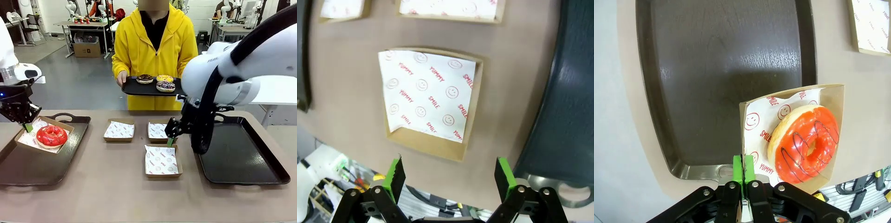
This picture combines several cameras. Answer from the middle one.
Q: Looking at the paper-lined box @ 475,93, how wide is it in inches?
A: approximately 5in
